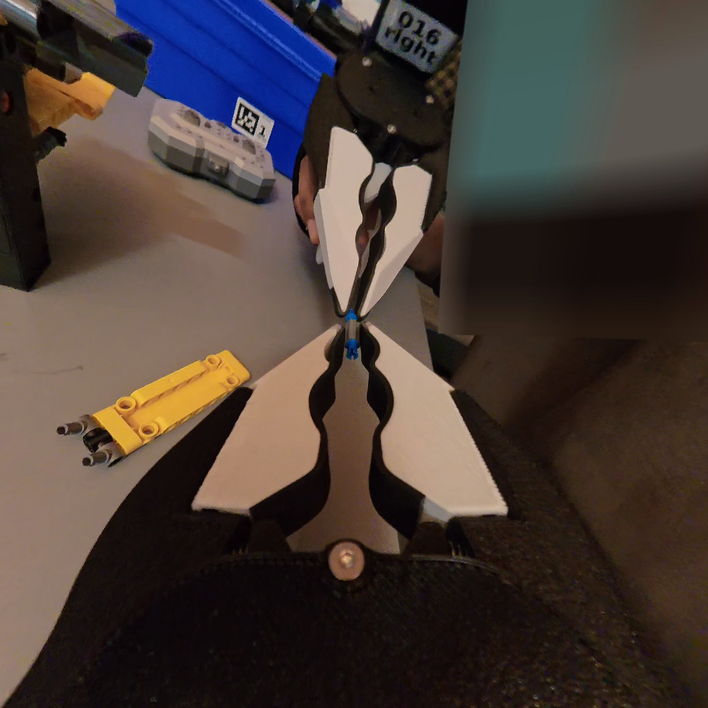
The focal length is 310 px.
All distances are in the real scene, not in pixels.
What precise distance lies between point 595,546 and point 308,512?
0.20 metres

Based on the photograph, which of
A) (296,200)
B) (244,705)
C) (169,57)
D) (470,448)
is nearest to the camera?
(244,705)

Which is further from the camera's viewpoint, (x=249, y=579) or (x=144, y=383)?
(x=144, y=383)

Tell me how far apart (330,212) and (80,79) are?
142 millimetres

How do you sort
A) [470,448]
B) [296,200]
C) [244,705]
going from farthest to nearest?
1. [296,200]
2. [470,448]
3. [244,705]

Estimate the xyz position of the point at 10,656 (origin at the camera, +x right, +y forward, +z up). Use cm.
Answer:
(-10.5, 9.3, -9.3)

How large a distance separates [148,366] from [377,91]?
0.20m

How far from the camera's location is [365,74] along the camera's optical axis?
0.18 meters

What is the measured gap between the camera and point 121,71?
12.2 cm

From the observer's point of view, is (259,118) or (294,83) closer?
(294,83)

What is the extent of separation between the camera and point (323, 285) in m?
0.30

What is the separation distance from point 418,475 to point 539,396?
229 mm

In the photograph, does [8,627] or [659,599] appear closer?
[8,627]

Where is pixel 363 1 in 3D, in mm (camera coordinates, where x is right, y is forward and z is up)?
(59, 1931, 2084)

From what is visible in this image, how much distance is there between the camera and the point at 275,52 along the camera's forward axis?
0.30 meters

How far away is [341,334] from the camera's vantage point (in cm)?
12.8

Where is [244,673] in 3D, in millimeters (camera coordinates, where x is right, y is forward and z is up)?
(-14, 39, -41)

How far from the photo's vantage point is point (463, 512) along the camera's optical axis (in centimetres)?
6.3

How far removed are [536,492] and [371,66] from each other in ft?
0.76

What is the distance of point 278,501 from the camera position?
0.212 feet

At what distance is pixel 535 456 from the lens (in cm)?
23.1

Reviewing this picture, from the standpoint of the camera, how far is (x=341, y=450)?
0.20m

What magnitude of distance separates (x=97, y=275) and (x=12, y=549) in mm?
140
